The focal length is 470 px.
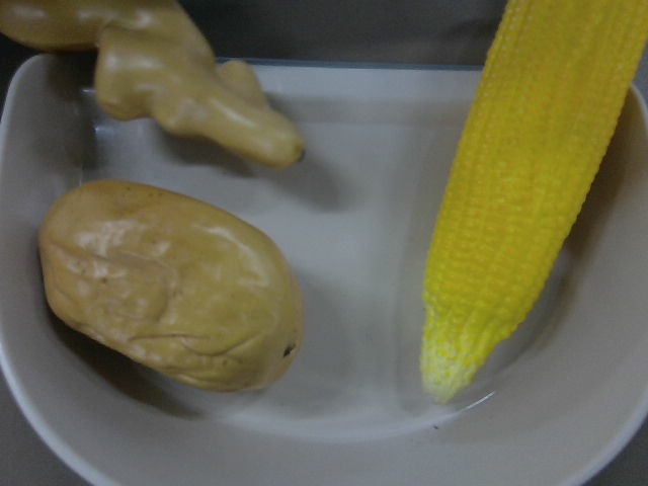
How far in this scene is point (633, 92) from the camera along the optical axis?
167 millimetres

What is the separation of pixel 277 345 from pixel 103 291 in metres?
0.052

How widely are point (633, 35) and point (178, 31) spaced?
0.157 m

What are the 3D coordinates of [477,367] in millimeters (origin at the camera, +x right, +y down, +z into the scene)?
(55, 44, 169)

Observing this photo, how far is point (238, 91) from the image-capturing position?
0.556 feet

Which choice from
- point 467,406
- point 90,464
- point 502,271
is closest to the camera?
point 90,464

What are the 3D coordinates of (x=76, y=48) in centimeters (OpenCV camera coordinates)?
(-9.2, -7.3, 17.4)

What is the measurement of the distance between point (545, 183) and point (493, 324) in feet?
0.166

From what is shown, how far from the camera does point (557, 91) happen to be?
0.159 m

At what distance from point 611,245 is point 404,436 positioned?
4.02 inches

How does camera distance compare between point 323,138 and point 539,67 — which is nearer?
point 539,67

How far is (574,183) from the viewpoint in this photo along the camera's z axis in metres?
0.160

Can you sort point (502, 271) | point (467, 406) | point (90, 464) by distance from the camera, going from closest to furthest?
point (90, 464)
point (502, 271)
point (467, 406)

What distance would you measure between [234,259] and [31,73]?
4.44 inches

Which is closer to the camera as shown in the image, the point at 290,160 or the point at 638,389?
the point at 638,389

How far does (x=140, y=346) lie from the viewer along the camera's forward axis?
0.436 ft

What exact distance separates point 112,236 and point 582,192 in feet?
0.504

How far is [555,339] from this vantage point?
0.178 meters

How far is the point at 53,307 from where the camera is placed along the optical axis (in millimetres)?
139

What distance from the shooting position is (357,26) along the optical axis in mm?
208

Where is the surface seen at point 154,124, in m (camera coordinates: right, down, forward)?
(-0.071, -0.051, 0.196)

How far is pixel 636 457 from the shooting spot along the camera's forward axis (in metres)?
0.191

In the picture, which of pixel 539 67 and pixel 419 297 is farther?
pixel 419 297
